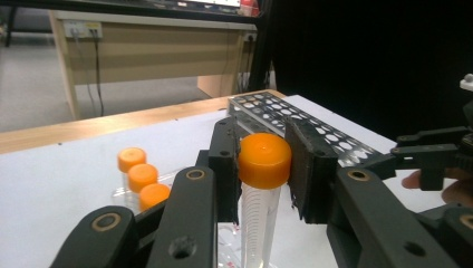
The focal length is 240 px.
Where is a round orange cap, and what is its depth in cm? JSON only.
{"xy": [132, 155], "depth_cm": 18.9}
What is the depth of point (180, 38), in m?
1.56
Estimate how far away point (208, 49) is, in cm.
169.7
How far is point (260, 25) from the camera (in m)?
1.57
